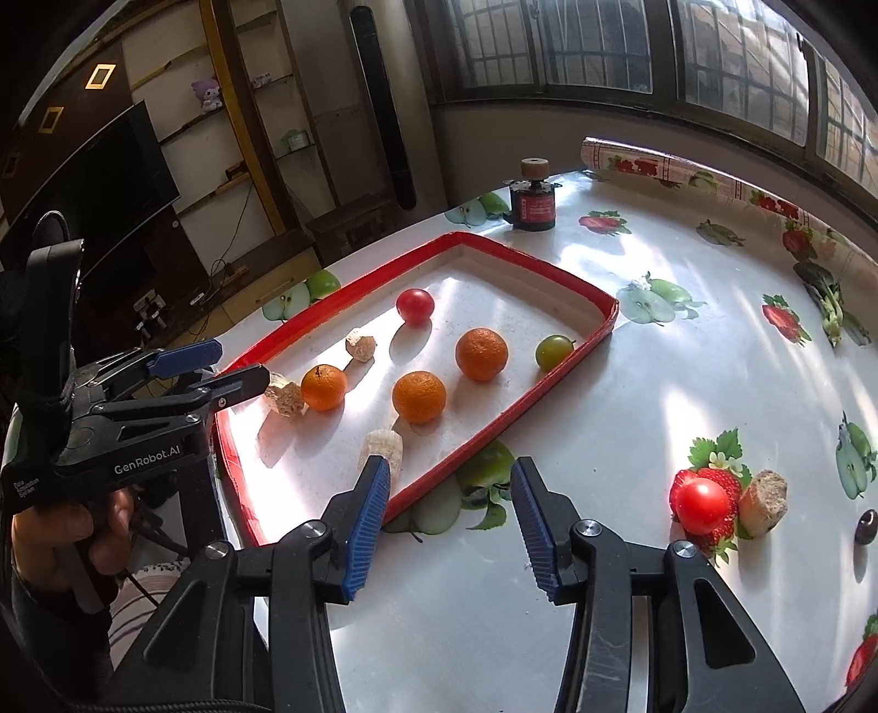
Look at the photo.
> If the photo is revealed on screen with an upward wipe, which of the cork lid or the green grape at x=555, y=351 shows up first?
the green grape
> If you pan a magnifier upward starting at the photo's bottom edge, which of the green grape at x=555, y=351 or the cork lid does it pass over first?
the green grape
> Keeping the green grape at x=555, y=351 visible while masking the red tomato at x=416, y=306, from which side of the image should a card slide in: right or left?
left
